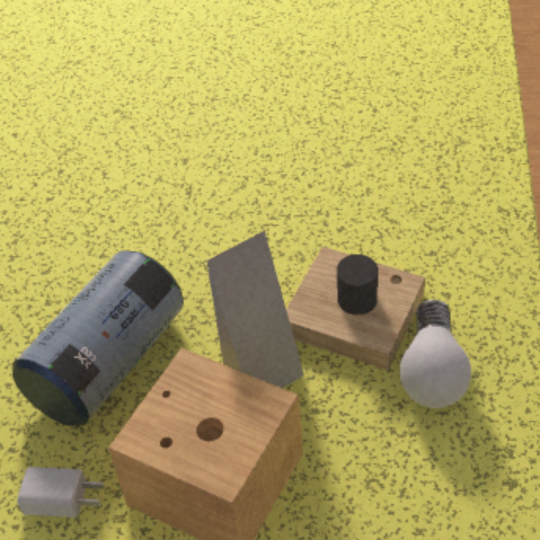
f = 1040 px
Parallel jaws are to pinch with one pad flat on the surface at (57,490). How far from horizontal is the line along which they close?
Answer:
88 degrees.
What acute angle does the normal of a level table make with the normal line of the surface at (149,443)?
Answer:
0 degrees.
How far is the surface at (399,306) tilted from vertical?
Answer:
89 degrees.
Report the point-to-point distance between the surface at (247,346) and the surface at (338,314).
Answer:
8.7 cm.
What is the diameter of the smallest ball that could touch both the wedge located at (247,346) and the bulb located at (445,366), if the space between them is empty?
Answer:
7.5 cm.
